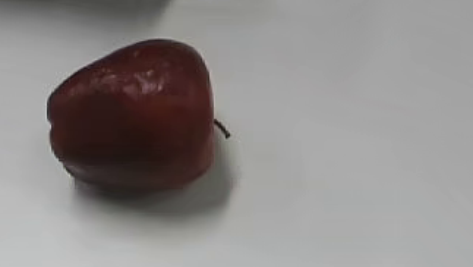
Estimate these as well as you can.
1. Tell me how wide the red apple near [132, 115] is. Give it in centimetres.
About 7.9 centimeters.
